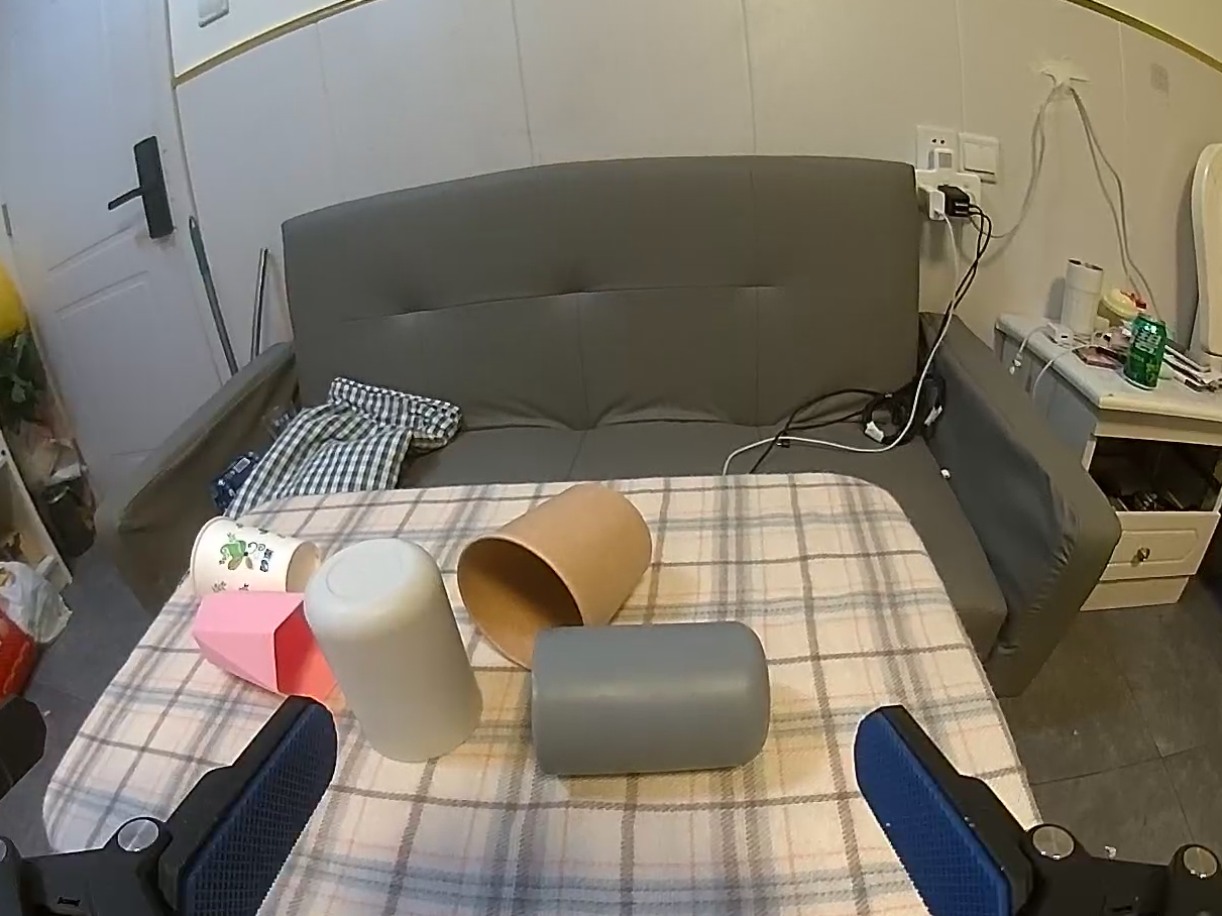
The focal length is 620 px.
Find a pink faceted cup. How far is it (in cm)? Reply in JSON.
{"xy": [259, 647], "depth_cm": 30.4}
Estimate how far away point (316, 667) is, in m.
0.331
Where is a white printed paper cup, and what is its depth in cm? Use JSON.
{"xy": [249, 556], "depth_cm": 37.3}
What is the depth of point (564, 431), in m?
1.042
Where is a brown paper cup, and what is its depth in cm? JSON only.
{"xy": [557, 564], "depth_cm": 30.2}
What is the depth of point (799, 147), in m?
0.886
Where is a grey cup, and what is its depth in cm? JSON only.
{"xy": [648, 697], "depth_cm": 25.1}
